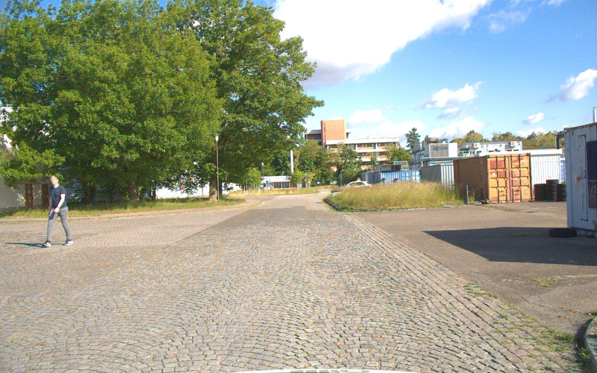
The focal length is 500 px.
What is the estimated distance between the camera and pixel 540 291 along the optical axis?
6.81 metres

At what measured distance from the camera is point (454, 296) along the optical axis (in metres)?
6.99

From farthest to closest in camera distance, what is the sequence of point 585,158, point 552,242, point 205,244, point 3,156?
point 3,156
point 205,244
point 585,158
point 552,242

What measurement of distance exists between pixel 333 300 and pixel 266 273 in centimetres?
234

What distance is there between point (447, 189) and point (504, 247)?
722 inches

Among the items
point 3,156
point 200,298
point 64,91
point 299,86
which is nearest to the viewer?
point 200,298

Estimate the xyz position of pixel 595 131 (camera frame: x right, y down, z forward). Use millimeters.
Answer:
(6796, -1143, 11670)

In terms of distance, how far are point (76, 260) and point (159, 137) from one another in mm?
23682

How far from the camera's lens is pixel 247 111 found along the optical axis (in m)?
47.2

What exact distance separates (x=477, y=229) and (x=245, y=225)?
29.4 feet

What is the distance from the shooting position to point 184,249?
1251cm

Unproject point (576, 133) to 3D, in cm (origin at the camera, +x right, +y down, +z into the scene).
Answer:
(678, -119, 1249)

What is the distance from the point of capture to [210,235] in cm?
1591

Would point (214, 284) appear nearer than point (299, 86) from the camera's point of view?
Yes

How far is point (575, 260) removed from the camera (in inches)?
343

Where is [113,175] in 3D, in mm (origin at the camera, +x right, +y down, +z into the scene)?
(-11781, -476, 31144)

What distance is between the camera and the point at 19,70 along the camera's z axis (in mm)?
26869

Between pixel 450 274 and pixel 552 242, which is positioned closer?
pixel 450 274

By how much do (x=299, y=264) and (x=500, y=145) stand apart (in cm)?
6289

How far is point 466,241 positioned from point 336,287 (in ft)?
19.2

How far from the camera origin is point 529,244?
1111 centimetres

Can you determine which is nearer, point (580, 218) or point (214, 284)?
point (214, 284)

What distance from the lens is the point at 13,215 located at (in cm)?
2942
